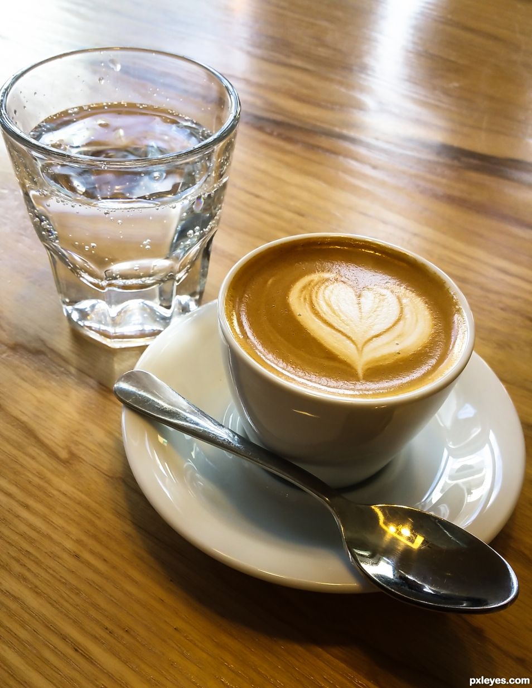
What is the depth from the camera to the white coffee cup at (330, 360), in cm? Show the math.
Edge pixels: (219, 331), (475, 331)
Real size across the line of sight ≈ 8.1 cm
Size in the image = 475 − 219 = 256 px
Focal length ≈ 1010 px
Distance from the camera = focal length × real size ÷ size in the image = 1010 × 8.1 ÷ 256 = 32.0 cm
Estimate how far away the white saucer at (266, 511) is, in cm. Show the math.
Edge pixels: (121, 413), (521, 493)
Real size across the line of sight ≈ 13.3 cm
Size in the image = √((521 − 121)² + (493 − 413)²) = 408 px
Distance from the camera = focal length × real size ÷ size in the image = 1010 × 13.3 ÷ 408 = 32.9 cm
